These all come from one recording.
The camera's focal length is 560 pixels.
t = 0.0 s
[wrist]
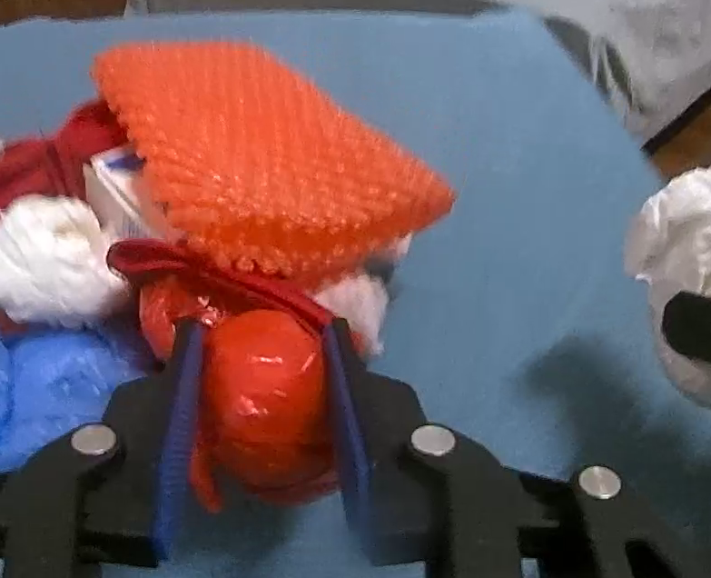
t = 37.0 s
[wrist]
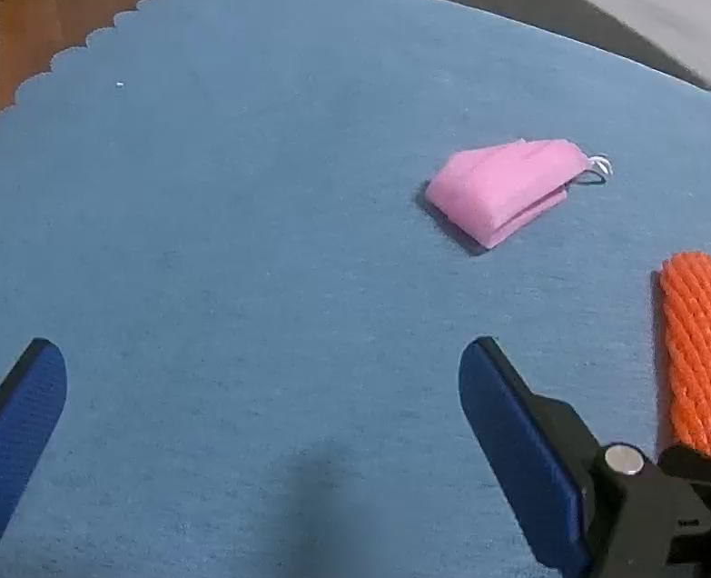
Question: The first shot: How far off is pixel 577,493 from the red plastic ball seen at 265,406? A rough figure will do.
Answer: 62 mm.

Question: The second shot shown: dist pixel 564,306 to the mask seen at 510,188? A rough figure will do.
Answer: 57 mm.

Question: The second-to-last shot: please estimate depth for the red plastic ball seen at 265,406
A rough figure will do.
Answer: 109 mm.

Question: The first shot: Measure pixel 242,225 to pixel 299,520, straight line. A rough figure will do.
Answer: 94 mm.

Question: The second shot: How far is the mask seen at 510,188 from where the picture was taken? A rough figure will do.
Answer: 239 mm.

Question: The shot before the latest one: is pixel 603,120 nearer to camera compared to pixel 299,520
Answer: No.

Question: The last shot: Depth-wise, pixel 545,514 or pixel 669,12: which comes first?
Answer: Pixel 545,514.

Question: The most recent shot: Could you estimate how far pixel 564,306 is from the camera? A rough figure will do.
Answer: 225 mm.

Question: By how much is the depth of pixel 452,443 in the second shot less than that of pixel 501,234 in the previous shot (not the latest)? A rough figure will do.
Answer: 90 mm.

